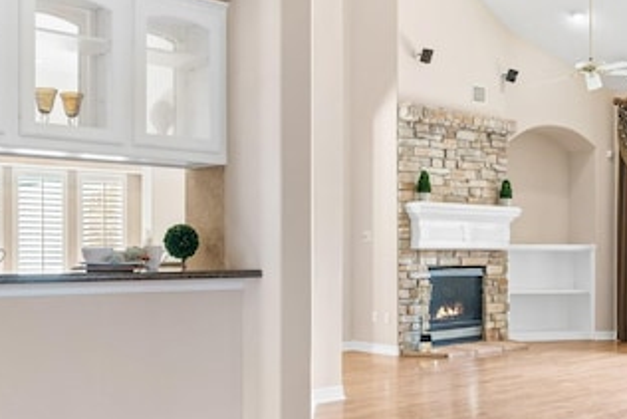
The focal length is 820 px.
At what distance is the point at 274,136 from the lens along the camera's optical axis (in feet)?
12.4

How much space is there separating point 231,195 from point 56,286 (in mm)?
1029

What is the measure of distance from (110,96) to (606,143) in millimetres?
9171

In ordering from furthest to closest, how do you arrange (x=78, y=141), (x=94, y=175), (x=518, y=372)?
(x=94, y=175) > (x=518, y=372) > (x=78, y=141)

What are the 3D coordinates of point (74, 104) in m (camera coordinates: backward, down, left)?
(-3.46, -0.44, 1.02)

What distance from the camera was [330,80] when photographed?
686 cm

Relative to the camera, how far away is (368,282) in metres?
9.53

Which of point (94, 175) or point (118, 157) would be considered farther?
point (94, 175)

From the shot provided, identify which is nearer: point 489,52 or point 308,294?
point 308,294

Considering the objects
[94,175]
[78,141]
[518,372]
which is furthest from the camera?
[94,175]

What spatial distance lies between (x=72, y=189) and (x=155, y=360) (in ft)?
20.8

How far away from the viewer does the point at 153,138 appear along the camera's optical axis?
3663mm

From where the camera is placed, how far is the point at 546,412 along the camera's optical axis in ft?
19.9

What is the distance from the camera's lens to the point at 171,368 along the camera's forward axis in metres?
3.62

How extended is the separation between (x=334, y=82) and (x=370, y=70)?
9.10ft

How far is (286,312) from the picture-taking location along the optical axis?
148 inches

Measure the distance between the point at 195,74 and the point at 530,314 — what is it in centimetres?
825

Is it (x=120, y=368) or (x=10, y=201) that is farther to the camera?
(x=10, y=201)

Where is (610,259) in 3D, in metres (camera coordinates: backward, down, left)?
(-11.20, 0.68, -3.96)

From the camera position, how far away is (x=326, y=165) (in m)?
6.78

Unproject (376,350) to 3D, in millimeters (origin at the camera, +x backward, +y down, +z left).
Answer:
(-9392, 1622, -713)

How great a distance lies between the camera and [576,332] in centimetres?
1113

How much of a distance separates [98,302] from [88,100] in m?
0.88
